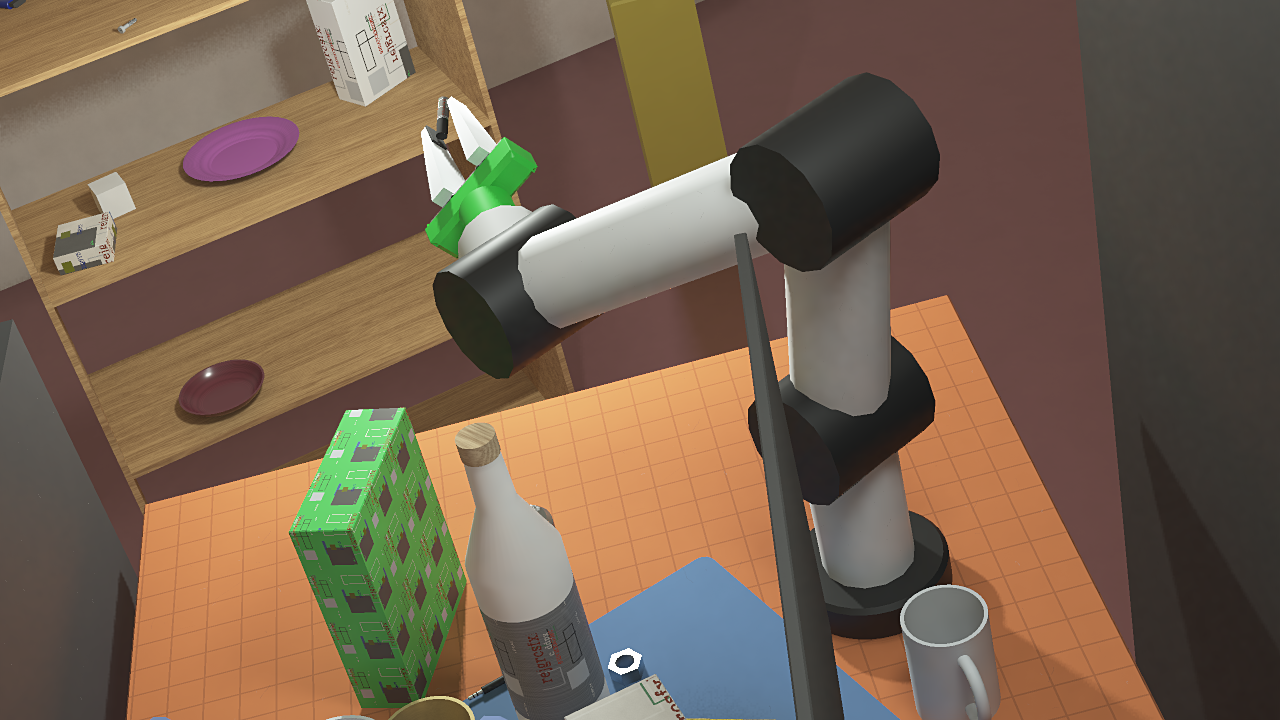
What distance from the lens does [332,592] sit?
5.277ft

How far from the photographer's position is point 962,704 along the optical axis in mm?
1516

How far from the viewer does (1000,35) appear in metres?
3.85

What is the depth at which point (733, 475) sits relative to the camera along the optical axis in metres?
1.83

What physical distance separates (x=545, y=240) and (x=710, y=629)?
364 mm

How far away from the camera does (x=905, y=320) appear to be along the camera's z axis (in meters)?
1.97

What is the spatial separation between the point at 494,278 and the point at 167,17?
1.12 meters

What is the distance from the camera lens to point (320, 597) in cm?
161.5

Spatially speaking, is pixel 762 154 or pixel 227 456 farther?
pixel 227 456

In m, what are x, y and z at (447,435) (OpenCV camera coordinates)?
(-0.189, 0.074, 1.974)

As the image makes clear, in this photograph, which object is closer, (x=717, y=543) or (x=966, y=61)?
(x=717, y=543)

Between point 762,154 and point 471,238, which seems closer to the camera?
point 762,154

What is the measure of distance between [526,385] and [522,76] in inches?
42.75

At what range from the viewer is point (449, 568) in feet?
5.75

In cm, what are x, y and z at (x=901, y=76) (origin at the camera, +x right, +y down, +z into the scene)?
(49.5, -53.7, 380.6)

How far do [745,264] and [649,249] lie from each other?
0.26 m

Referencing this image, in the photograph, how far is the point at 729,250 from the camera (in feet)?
4.73
